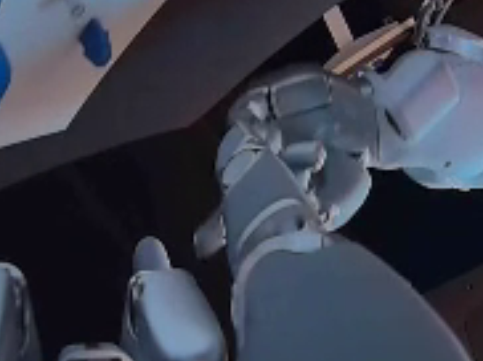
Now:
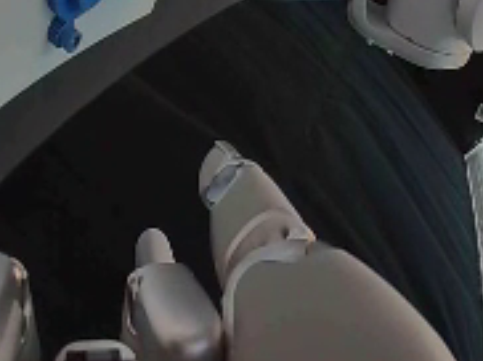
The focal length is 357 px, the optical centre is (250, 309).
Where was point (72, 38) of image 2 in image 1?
out of view
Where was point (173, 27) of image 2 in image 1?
[94, 144]
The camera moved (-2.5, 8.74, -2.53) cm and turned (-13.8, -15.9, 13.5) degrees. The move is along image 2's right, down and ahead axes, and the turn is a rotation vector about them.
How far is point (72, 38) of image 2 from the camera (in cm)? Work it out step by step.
Match in image 1: out of view, so can't triangulate
Depth by eye ≈ 21.3 cm
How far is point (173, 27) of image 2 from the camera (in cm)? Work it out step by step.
Match in image 1: (94, 144)
Lens distortion: too large to triangulate
Depth by eye ≈ 44.7 cm
